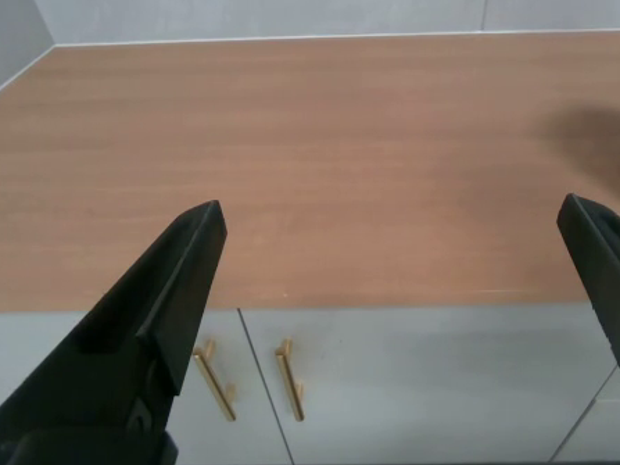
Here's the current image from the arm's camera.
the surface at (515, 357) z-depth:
46.8 cm
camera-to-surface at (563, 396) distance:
54.7 cm
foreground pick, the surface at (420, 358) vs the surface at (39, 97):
the surface at (420, 358)
